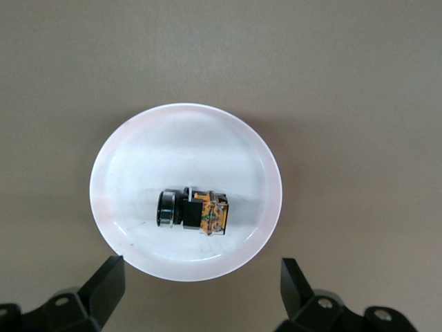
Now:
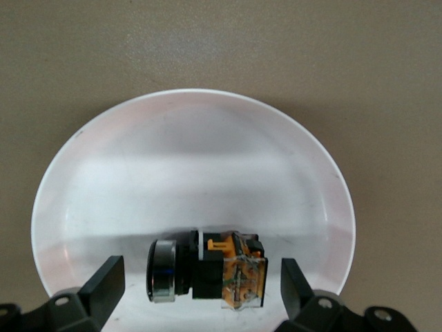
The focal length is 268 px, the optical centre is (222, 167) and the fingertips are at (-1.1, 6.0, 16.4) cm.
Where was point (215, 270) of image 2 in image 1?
[197, 209]
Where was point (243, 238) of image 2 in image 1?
[216, 195]
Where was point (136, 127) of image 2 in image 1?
[157, 123]
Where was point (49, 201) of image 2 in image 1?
[102, 162]
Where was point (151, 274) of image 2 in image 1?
[160, 209]
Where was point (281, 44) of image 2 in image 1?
[248, 80]
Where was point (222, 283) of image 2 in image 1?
[201, 217]
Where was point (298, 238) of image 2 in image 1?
[250, 199]
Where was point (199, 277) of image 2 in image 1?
[188, 213]
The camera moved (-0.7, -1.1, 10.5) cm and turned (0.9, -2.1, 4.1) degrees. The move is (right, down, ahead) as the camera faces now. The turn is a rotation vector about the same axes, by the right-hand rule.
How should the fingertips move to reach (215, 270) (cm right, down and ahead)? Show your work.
In image 1: (197, 209)
Lens distortion: small
With the camera's turn undone = (197, 209) rotated by (-0.9, 2.1, -4.1) degrees = (210, 215)
Parallax in y = 215 - 270 = -55 px
Pixels from centre = 215 - 167 = 48 px
Depth = (focal length · move down - pixels from centre · move ahead) / parallax = (268 · (-1.1) - 48 · 10.5) / (-55) = (-294.8 - 504) / (-55) = -798.8 / (-55) = 14.5 cm
Right of the camera = (x - centre x) · depth / focal length = (215 - 222) · 14.5 / 268 = -0.4 cm
Down from the camera = (y - centre y) · depth / focal length = (270 - 167) · 14.5 / 268 = 5.6 cm
From the fingertips = (right, down, depth) - fingertips = (-0.4, 5.6, 14.5) - (-1.1, 6.0, 16.4) = (0.7, -0.4, -1.9) cm
If I closed now, would that point be between the fingertips? yes
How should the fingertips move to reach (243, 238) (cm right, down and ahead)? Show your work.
In image 1: (216, 195)
Lens distortion: small
With the camera's turn undone = (216, 195) rotated by (-0.9, 2.1, -4.1) degrees = (228, 199)
Parallax in y = 199 - 238 = -39 px
Pixels from centre = 199 - 167 = 32 px
Depth = (focal length · move down - pixels from centre · move ahead) / parallax = (268 · (-1.1) - 32 · 10.5) / (-39) = (-294.8 - 336) / (-39) = -630.8 / (-39) = 16.2 cm
Right of the camera = (x - centre x) · depth / focal length = (243 - 222) · 16.2 / 268 = 1.3 cm
Down from the camera = (y - centre y) · depth / focal length = (238 - 167) · 16.2 / 268 = 4.3 cm
From the fingertips = (right, down, depth) - fingertips = (1.3, 4.3, 16.2) - (-1.1, 6.0, 16.4) = (2.4, -1.7, -0.2) cm
If I closed now, would that point be between the fingertips? maybe
